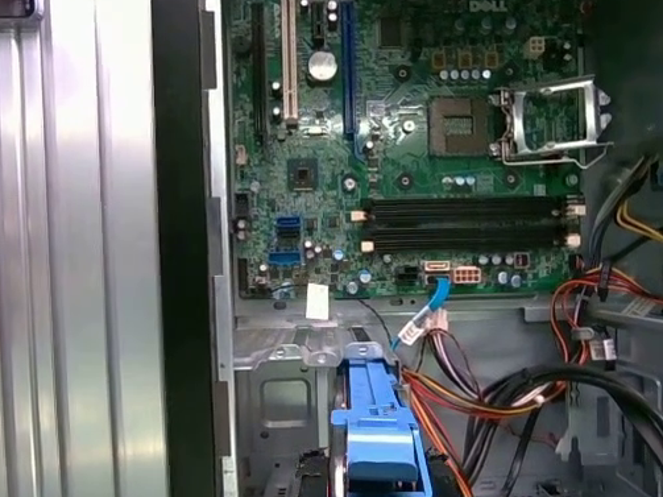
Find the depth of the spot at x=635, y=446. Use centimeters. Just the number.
31
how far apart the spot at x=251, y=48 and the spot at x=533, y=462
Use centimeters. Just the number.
36
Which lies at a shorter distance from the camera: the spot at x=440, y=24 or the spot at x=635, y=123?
spot at x=635, y=123
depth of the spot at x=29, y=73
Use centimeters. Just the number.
38
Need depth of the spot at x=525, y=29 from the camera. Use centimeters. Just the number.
37
